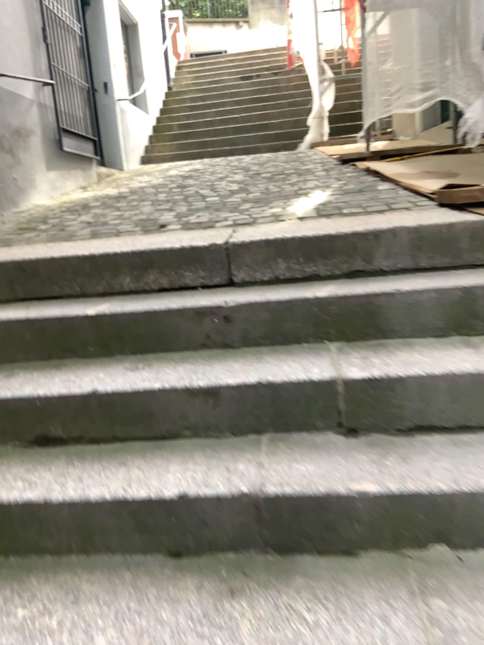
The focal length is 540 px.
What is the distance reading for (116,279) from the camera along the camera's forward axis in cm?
205

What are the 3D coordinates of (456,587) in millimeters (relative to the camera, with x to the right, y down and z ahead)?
(456, 576, 1149)

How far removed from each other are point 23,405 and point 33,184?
2.79m

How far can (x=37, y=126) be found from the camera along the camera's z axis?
4.13 m

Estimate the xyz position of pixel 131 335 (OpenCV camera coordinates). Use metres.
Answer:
(-0.37, 0.07, 1.83)

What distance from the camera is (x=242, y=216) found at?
2645 millimetres

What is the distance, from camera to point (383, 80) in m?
3.73

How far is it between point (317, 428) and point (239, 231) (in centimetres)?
103

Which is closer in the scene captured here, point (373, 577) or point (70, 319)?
point (373, 577)

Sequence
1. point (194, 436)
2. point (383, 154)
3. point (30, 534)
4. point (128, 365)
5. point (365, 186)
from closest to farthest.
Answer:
point (30, 534)
point (194, 436)
point (128, 365)
point (365, 186)
point (383, 154)

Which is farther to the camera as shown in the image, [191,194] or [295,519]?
[191,194]

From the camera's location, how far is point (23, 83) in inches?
152

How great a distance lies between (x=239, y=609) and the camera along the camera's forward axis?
112 centimetres

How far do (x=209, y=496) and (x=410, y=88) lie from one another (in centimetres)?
257

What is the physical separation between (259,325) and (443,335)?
0.58 m

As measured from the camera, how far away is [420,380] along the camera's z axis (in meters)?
1.48

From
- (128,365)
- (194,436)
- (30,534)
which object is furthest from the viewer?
(128,365)

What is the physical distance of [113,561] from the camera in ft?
4.43

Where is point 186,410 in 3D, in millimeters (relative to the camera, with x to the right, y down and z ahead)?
(-154, 270, 1539)

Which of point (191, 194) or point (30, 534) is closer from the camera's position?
point (30, 534)

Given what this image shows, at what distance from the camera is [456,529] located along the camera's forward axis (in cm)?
121

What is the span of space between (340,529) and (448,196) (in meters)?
1.41

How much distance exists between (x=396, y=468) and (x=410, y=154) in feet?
8.96
